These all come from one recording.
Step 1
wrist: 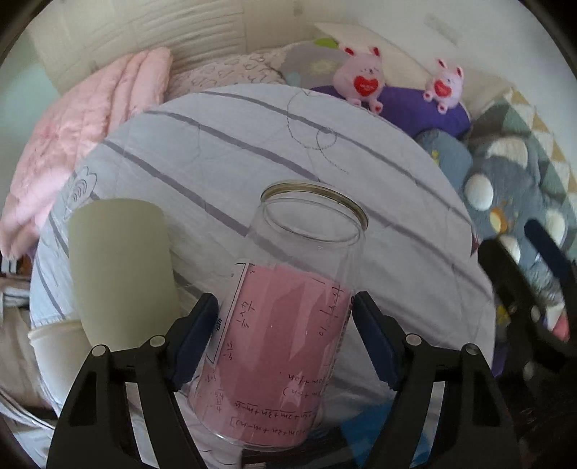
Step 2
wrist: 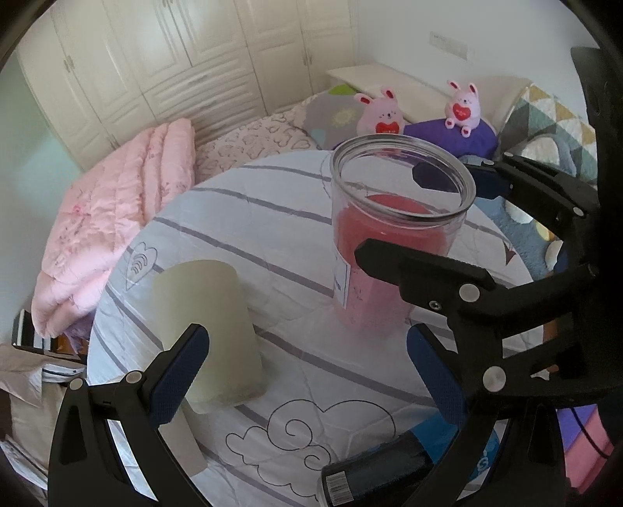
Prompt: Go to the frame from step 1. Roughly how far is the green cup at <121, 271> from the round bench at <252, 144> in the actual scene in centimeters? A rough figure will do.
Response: 15

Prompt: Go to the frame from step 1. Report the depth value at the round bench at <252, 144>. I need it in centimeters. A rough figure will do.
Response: 19

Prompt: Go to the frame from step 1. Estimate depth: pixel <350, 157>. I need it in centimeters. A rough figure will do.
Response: 19

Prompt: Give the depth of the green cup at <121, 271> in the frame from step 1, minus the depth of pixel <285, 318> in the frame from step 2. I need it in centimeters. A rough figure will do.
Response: -11

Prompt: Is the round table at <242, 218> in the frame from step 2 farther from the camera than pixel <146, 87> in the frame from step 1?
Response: nope

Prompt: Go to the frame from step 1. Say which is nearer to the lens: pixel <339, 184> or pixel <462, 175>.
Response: pixel <339, 184>

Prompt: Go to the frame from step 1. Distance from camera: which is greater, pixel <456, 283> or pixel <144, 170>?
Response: pixel <144, 170>

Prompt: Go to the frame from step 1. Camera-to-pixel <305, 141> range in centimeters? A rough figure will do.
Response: 20

